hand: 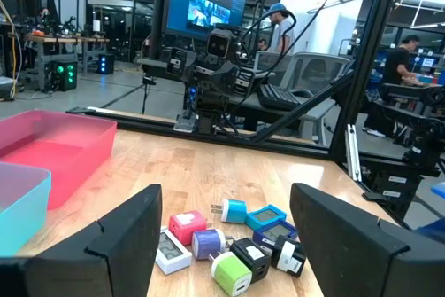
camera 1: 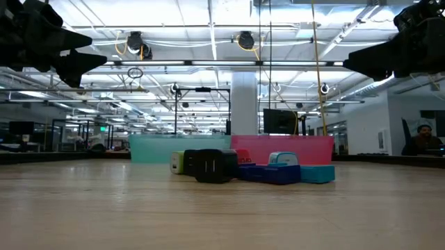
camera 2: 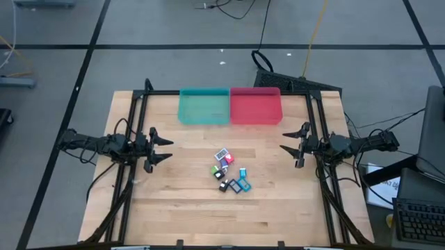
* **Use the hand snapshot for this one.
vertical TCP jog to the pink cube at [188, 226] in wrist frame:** Down 16.7 centimeters.
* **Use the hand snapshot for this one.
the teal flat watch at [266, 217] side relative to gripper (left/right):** Right.
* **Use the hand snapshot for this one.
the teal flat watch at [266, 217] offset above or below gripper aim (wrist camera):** Down 19.5 centimeters.
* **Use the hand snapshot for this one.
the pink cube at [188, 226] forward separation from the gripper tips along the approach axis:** 20.8 centimeters.
